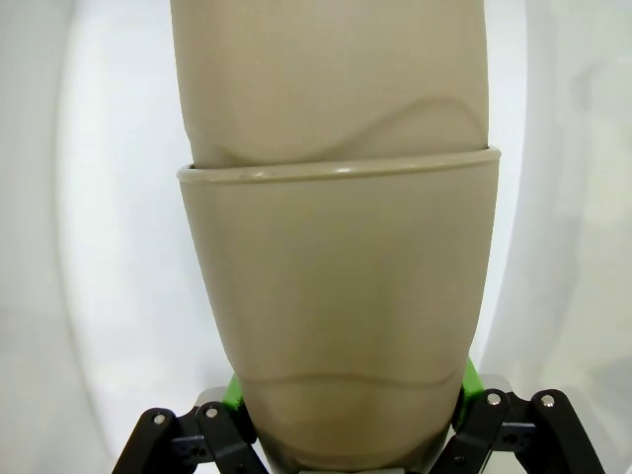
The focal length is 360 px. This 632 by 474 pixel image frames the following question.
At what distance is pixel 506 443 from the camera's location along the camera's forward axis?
3.25 inches

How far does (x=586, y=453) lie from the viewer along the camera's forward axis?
59 mm

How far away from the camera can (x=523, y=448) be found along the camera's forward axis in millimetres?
82

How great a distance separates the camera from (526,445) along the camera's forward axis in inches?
3.20
